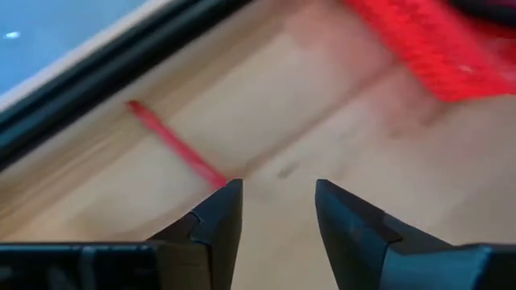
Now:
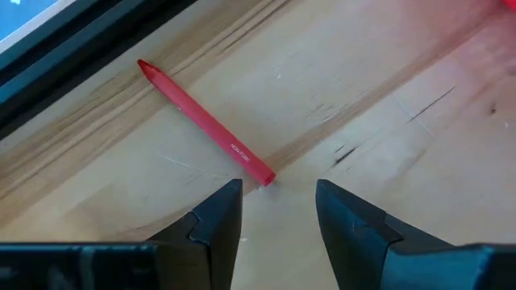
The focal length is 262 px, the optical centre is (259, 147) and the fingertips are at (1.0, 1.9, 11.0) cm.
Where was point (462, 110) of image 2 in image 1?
[375, 135]
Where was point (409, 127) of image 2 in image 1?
[337, 148]
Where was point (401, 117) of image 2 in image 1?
[331, 141]
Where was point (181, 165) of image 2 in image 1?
[160, 181]
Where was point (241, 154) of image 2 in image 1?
[206, 171]
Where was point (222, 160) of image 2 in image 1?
[190, 177]
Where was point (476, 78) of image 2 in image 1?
[385, 110]
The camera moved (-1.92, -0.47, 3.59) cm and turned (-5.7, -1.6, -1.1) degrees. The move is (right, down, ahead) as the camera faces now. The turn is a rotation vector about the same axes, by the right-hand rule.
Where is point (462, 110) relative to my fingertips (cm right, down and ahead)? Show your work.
Match in image 1: (375, 135)
Lens distortion: small
With the camera's turn undone = (375, 135) rotated by (5.7, 1.6, 1.1) degrees = (385, 111)
Disparity in x = 385 - 462 = -77 px
Pixels from centre = 385 - 259 = 126 px
Depth = (focal length * move right - pixels from centre * move ahead) / disparity = (262 * (-1.92) - 126 * 3.59) / (-77) = (-503.04 - 452.34) / (-77) = -955.38 / (-77) = 12.4 cm
Right of the camera = (x - centre x) * depth / focal length = (462 - 259) * 12.4 / 262 = 9.6 cm
Down from the camera = (y - centre y) * depth / focal length = (110 - 147) * 12.4 / 262 = -1.8 cm
From the fingertips = (right, down, depth) - fingertips = (9.6, -1.8, 12.4) - (1.0, 1.9, 11.0) = (8.6, -3.7, 1.4) cm
Is that point where the fingertips would close? no
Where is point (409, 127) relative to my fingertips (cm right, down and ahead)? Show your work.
Match in image 1: (337, 148)
Lens distortion: small
With the camera's turn undone = (337, 148) rotated by (5.7, 1.6, 1.1) degrees = (346, 123)
Disparity in x = 346 - 409 = -63 px
Pixels from centre = 346 - 259 = 87 px
Depth = (focal length * move right - pixels from centre * move ahead) / disparity = (262 * (-1.92) - 87 * 3.59) / (-63) = (-503.04 - 312.33) / (-63) = -815.37 / (-63) = 12.9 cm
Right of the camera = (x - centre x) * depth / focal length = (409 - 259) * 12.9 / 262 = 7.4 cm
Down from the camera = (y - centre y) * depth / focal length = (127 - 147) * 12.9 / 262 = -1.0 cm
From the fingertips = (right, down, depth) - fingertips = (7.4, -1.0, 12.9) - (1.0, 1.9, 11.0) = (6.4, -2.9, 1.9) cm
Is that point where the fingertips would close? no
